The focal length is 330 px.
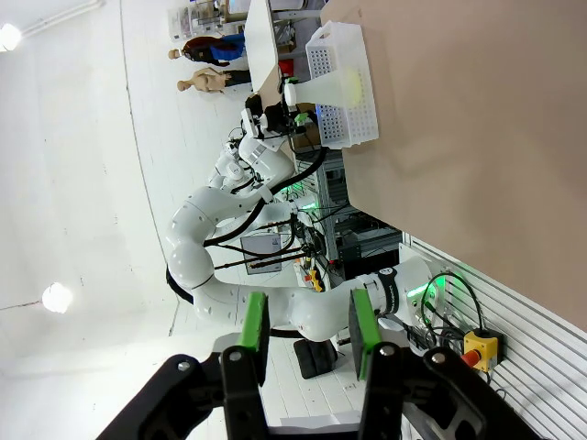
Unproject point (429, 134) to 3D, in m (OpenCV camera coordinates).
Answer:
(0.227, -0.158, 0.521)

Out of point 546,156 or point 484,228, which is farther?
point 484,228

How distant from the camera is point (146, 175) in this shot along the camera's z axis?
13.691ft

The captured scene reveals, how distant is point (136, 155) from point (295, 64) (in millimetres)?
2389

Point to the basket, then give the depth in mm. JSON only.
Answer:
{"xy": [363, 122], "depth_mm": 686}

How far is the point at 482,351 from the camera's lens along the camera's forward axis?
57.9 centimetres

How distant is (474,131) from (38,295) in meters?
5.666

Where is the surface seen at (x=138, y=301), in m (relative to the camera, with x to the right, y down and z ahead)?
(-2.370, 1.111, 4.542)

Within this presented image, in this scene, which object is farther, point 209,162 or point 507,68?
point 209,162

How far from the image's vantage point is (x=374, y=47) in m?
0.613

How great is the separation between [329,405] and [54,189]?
436.4 cm

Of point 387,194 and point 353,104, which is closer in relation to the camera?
point 353,104

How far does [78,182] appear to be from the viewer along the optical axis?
12.738ft

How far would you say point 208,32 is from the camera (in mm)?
3889

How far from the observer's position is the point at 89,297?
14.035ft

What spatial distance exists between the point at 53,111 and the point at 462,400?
509.8 cm

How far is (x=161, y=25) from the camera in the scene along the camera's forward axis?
370.1cm

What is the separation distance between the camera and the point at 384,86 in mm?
621
